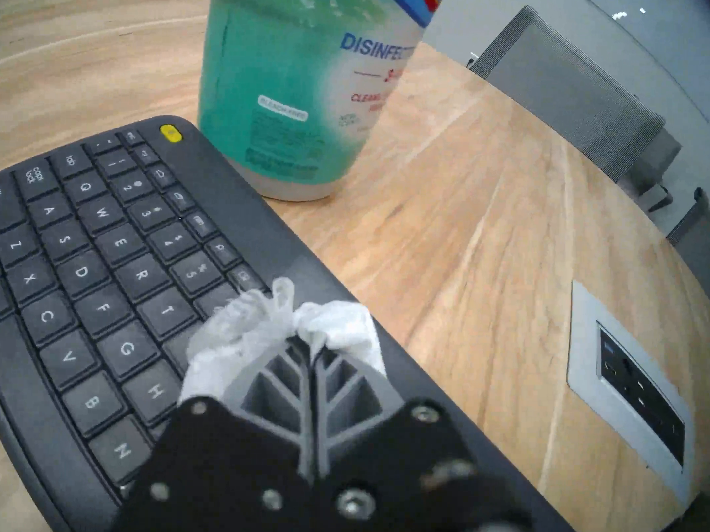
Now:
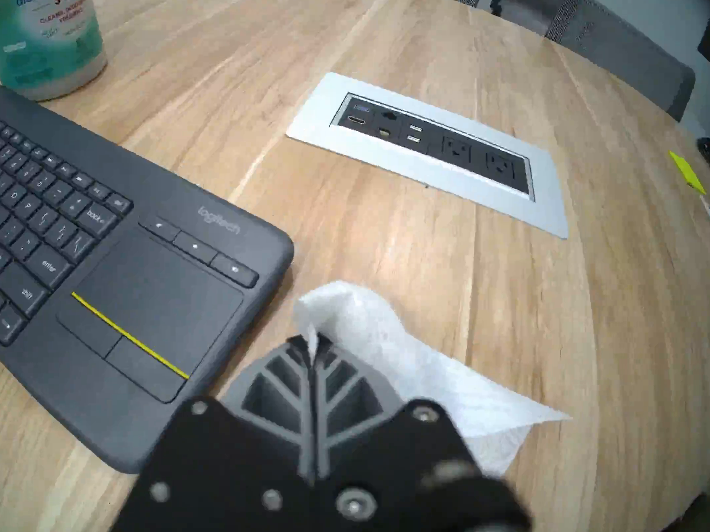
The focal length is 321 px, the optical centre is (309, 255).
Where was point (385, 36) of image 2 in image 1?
[591, 229]
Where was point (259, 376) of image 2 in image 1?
on the gripper
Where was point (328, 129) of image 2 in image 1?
[598, 383]
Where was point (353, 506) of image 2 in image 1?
on the gripper
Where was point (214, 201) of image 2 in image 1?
[565, 529]
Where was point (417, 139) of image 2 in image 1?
[642, 402]
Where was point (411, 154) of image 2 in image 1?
[642, 423]
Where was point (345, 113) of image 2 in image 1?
[602, 356]
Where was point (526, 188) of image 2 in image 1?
[682, 459]
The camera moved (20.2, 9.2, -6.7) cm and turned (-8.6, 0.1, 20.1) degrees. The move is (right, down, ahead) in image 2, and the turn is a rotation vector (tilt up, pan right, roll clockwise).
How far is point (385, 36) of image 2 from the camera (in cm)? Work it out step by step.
In image 1: (591, 229)
Lens distortion: too large to triangulate
Estimated depth ~ 39.7 cm
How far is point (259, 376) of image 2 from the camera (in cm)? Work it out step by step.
In image 1: it moves with the camera, so can't triangulate
Estimated depth ~ 8.7 cm
